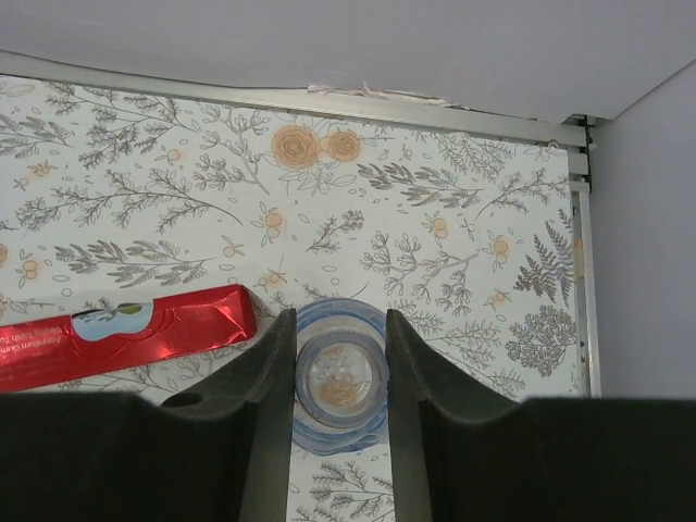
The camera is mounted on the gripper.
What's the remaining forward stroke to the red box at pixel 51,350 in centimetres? ~4.2 centimeters
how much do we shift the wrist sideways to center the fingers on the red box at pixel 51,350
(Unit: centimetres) left by 17.7 centimeters
